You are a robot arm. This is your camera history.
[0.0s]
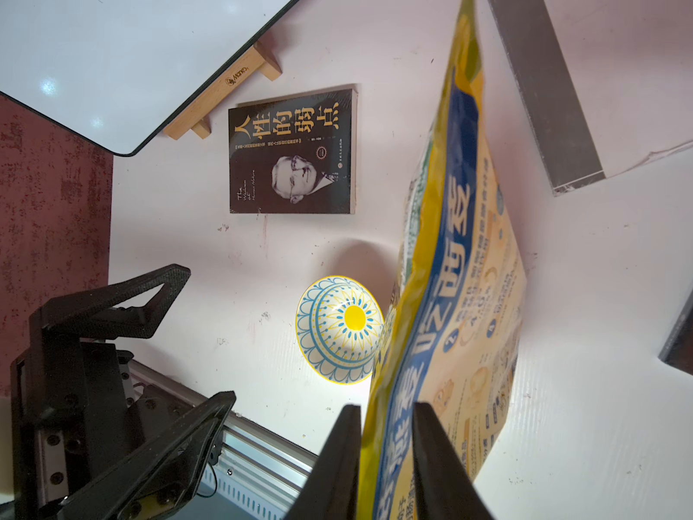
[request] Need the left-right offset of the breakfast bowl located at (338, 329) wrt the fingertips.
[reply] My estimate is 6.2cm to the left.
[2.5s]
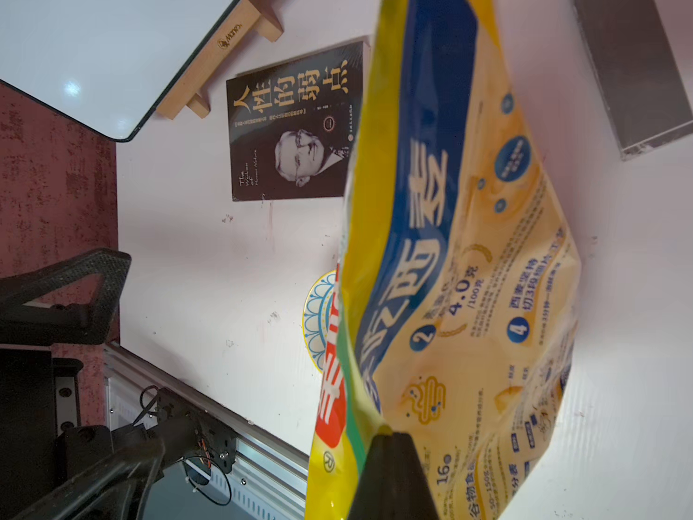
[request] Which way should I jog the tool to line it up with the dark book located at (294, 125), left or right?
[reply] Hmm, left.
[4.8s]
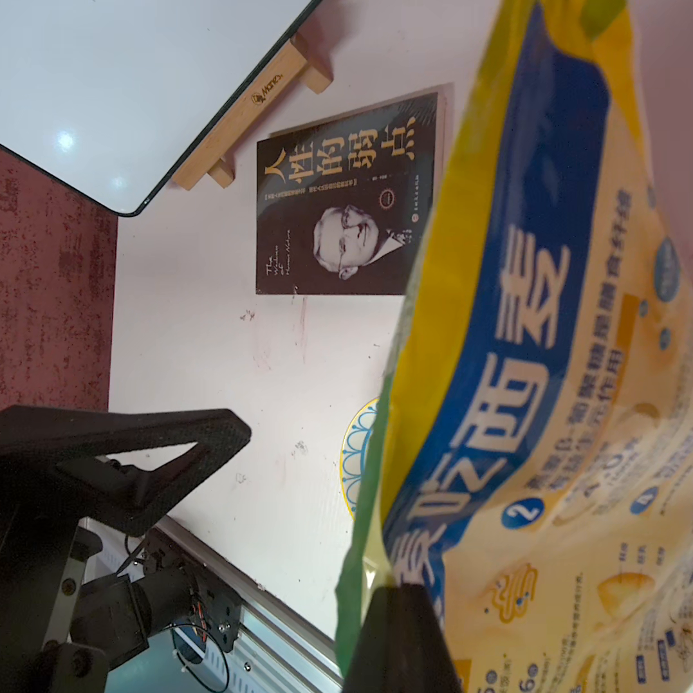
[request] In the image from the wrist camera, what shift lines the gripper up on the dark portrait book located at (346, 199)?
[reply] Move 4.7cm to the left and 3.8cm up to align with the dark portrait book located at (346, 199).
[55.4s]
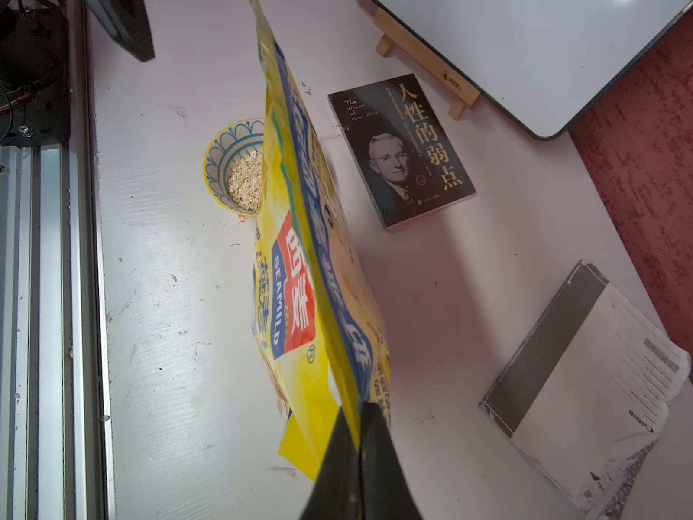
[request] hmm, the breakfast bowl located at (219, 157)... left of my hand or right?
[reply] It's left for the breakfast bowl located at (219, 157).
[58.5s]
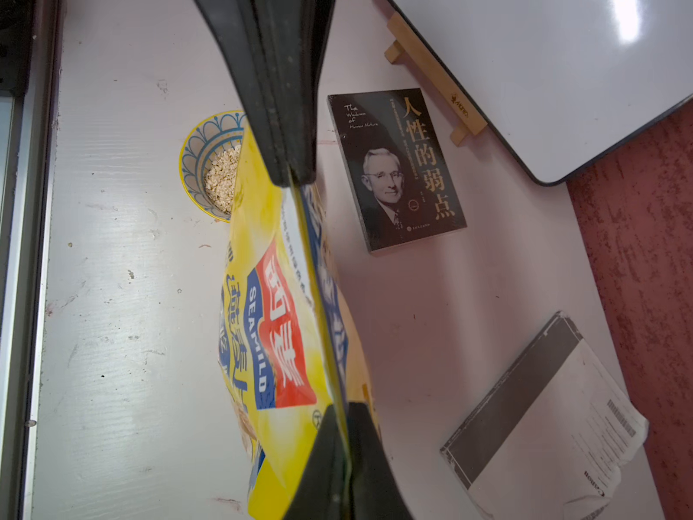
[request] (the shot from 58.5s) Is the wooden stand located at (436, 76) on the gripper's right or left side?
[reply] Hmm, right.
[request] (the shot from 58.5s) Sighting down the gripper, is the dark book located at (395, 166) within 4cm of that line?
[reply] no
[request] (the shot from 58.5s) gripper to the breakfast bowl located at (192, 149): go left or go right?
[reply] Should be left.
